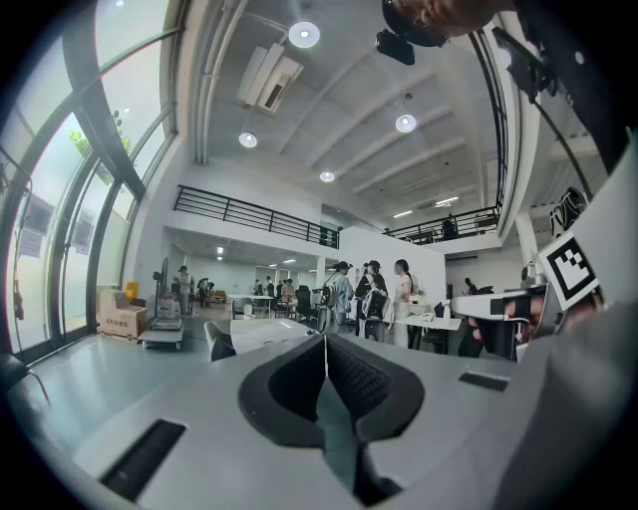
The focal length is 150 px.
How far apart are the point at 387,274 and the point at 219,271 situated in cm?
720.2

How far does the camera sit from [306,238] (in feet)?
18.734

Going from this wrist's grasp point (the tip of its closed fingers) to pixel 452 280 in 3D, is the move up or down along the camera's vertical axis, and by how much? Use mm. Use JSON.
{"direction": "down", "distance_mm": 780}

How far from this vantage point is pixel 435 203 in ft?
21.128

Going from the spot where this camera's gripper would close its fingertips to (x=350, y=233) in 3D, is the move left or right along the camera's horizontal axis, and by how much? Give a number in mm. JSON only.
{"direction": "right", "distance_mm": 1231}

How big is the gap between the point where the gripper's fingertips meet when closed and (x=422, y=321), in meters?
1.935

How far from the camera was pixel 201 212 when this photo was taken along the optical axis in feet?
12.088

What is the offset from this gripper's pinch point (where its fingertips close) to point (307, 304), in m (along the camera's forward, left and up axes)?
(4.033, 0.351, -1.332)

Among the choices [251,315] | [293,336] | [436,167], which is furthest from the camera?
[436,167]

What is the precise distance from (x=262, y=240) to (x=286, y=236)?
862 millimetres

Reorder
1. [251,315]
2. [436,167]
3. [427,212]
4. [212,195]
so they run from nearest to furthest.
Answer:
[251,315] → [212,195] → [436,167] → [427,212]

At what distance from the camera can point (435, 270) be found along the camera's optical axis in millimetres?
3233

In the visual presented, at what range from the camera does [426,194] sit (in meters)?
6.390

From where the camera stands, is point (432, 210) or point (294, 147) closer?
point (294, 147)

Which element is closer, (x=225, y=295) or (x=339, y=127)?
(x=339, y=127)

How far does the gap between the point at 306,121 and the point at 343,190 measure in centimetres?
374.3

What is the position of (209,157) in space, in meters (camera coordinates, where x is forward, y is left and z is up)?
(3.798, 3.662, 3.285)

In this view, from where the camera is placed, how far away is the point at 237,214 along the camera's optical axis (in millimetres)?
4314

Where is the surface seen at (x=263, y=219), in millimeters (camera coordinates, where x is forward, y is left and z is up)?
(4768, 1872, 1219)

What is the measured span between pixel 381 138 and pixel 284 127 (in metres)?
3.334

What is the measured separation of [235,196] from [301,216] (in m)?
2.491

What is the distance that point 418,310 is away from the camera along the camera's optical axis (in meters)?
3.201

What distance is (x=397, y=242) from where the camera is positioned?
4.146m

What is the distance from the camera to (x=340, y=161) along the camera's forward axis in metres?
5.530

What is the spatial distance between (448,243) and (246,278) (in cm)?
858.0

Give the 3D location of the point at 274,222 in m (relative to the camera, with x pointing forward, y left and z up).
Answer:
(5.003, 1.557, 1.158)

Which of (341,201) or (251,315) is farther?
(341,201)
